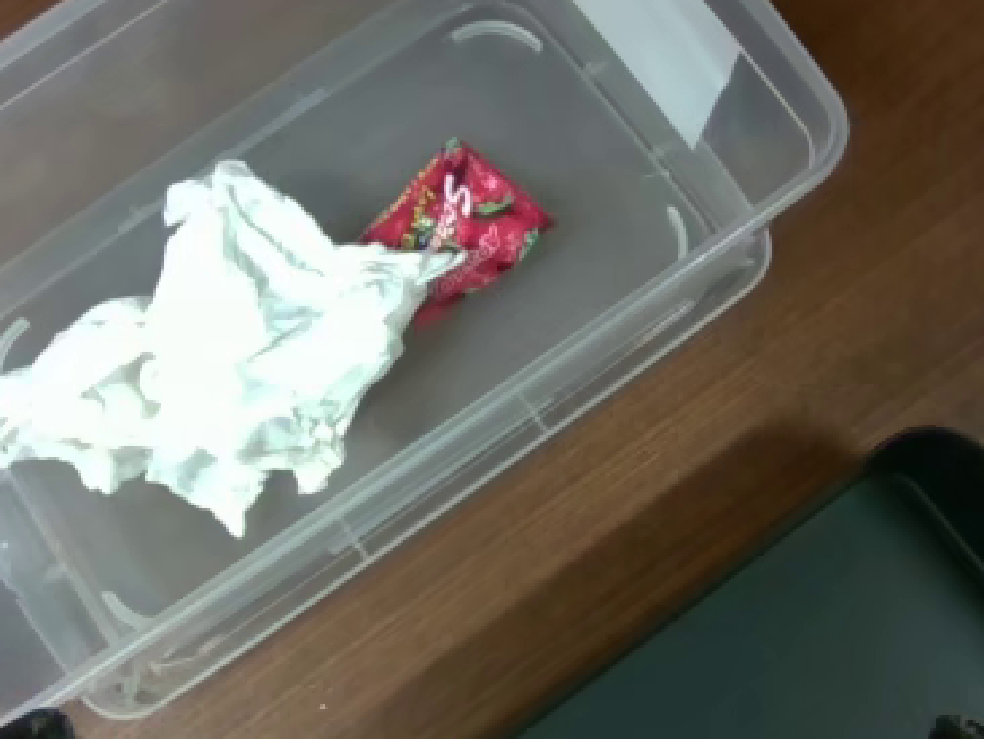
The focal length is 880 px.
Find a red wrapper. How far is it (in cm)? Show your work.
Location: (466, 210)
Opposite edges: (403, 194), (494, 278)
Size in the image = √((494 - 403)² + (278 - 194)²) = 124 px
Physical size ≈ 4.8 cm
Depth = focal length × physical size / size in the image = 880 × 4.8 / 124 = 34.1 cm
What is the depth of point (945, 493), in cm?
32.1
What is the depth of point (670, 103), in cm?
32.7
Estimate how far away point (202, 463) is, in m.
0.322
